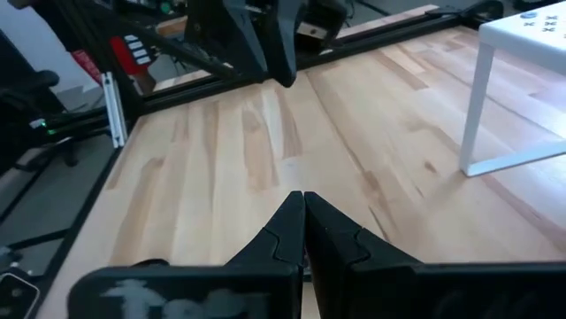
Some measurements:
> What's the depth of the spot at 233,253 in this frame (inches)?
11.7 inches or so.
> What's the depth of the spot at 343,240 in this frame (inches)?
2.7 inches or so.
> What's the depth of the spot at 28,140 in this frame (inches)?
24.8 inches or so.
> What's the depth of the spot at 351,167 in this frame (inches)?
14.0 inches or so.
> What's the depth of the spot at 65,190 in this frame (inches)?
80.1 inches or so.
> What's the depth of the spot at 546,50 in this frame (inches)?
6.9 inches or so.
